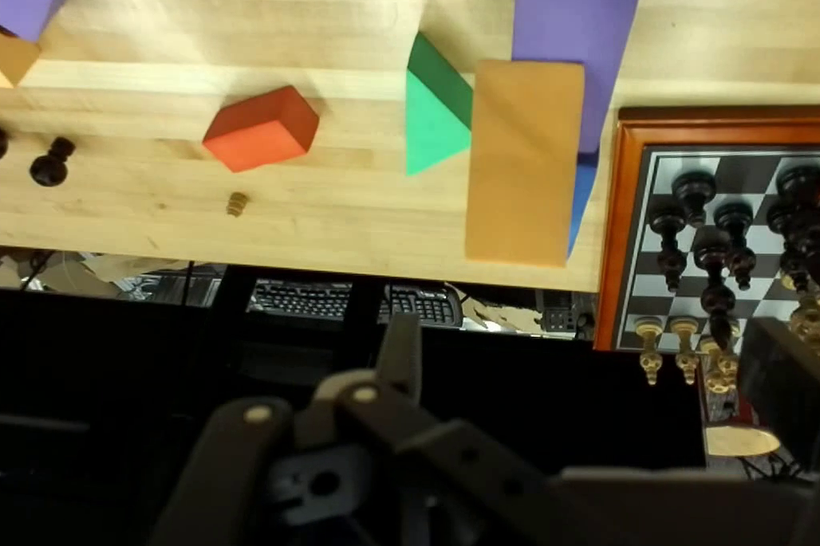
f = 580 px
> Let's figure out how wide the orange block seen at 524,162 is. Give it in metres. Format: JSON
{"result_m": 0.038}
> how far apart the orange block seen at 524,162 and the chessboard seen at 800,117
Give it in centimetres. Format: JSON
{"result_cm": 26.3}
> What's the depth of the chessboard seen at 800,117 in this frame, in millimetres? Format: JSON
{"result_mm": 376}
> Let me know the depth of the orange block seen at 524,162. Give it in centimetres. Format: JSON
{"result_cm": 20.7}
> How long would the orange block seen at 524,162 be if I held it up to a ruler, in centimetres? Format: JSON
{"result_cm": 7.1}
